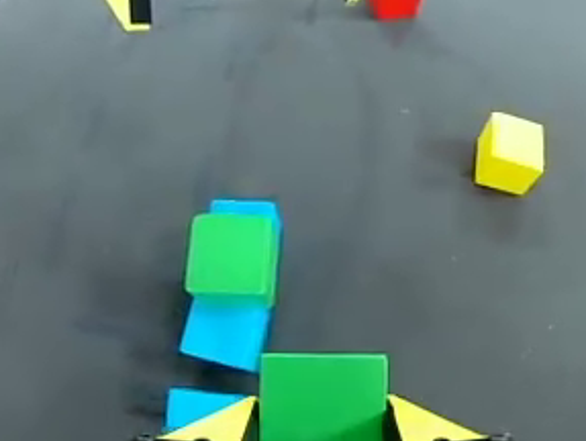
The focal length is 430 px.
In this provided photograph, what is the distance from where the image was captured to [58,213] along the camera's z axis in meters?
0.233

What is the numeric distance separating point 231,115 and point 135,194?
0.073 metres

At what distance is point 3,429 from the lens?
0.184 metres

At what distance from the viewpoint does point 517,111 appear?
0.803ft

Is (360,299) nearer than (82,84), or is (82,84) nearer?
(360,299)

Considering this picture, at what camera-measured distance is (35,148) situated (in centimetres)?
25.4

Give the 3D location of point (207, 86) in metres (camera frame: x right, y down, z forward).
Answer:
(-0.055, -0.085, 0.261)

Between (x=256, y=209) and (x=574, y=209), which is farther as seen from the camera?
(x=574, y=209)

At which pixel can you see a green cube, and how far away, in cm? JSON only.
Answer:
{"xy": [321, 411], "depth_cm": 9.8}

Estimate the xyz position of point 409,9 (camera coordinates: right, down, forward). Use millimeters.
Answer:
(80, -151, 271)

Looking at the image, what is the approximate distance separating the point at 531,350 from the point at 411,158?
0.124 meters

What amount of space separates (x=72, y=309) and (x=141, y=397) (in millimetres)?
63

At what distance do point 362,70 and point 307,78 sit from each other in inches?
1.41

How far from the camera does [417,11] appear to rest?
0.924ft

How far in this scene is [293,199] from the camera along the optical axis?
8.98 inches

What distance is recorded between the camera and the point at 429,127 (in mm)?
242

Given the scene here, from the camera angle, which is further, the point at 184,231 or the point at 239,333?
the point at 184,231

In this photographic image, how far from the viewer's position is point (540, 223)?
21.5 centimetres
